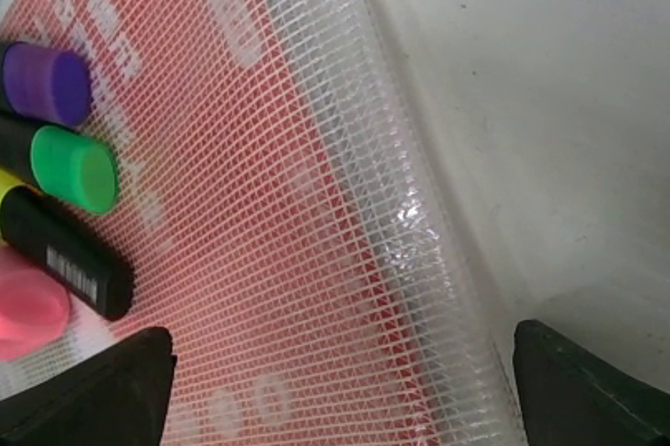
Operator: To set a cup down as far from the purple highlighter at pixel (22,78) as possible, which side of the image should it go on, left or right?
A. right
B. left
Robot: A
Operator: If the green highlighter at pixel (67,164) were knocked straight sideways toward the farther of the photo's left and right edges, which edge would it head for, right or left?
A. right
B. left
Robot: A
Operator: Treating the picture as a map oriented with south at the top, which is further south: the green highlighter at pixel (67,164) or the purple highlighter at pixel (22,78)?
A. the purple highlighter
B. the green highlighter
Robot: A
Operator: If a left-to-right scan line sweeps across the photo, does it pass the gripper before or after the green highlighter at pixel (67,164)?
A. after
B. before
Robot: A
